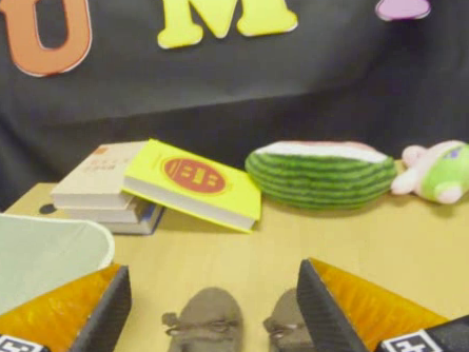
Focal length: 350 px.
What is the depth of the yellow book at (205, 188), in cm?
69.2
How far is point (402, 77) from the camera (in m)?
0.837
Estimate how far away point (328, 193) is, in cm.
61.0
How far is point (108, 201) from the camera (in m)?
0.626
